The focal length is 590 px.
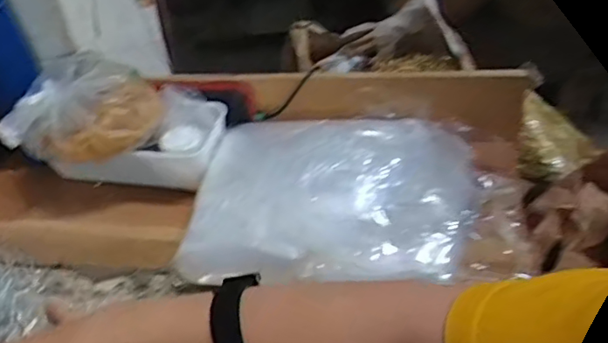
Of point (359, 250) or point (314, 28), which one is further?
point (314, 28)

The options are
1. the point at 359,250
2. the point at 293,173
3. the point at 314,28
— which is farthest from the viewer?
the point at 314,28

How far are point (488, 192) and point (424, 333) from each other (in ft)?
0.873

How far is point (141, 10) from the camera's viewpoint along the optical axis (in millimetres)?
795

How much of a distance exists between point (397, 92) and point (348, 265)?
0.651ft

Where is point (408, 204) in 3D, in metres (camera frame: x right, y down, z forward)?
(0.091, 0.029, 0.514)

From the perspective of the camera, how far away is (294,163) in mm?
561

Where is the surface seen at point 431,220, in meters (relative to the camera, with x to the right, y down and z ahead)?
(0.110, 0.042, 0.504)

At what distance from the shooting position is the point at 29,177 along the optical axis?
705 millimetres

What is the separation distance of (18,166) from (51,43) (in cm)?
15.8

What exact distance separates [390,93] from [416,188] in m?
0.124

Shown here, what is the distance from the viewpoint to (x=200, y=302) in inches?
16.28

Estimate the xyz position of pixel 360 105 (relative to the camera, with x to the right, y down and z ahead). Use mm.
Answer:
(60, -70, 624)

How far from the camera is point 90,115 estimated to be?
1.882ft

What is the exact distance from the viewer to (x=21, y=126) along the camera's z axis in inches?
22.51

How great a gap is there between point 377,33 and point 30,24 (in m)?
0.626

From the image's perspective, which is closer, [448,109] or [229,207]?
[229,207]

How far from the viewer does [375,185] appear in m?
0.529

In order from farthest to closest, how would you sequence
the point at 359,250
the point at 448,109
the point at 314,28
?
the point at 314,28 > the point at 448,109 > the point at 359,250

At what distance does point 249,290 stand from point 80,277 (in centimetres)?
25.2

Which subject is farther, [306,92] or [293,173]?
[306,92]

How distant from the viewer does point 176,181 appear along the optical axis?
0.630 metres

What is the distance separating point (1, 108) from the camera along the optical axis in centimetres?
65.2
